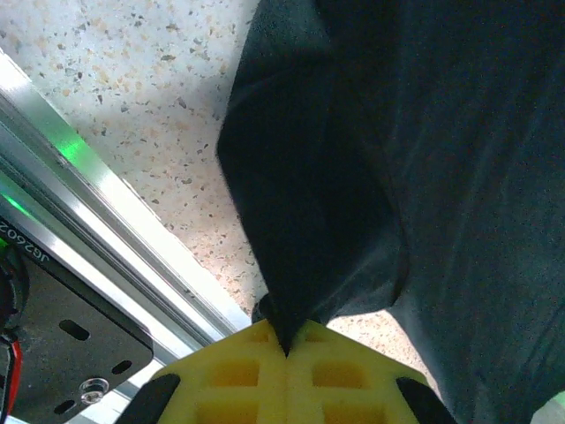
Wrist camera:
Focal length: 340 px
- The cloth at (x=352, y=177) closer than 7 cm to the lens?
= no
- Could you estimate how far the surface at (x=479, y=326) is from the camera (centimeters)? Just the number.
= 27.3
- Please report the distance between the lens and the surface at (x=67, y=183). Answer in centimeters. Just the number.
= 14.4
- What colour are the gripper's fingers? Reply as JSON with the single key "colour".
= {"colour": "yellow"}
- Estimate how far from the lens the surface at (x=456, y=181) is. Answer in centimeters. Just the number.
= 20.5
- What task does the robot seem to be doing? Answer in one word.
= folding
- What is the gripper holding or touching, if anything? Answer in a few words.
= a piece of dark fabric
